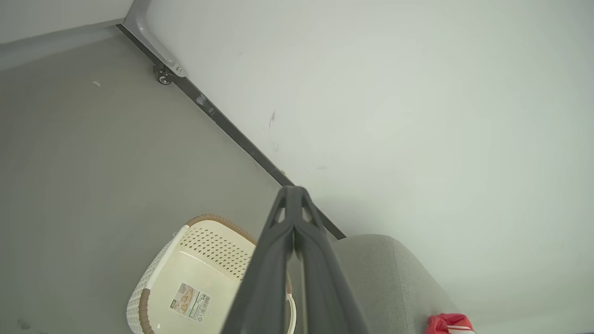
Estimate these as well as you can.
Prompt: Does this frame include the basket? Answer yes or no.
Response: yes

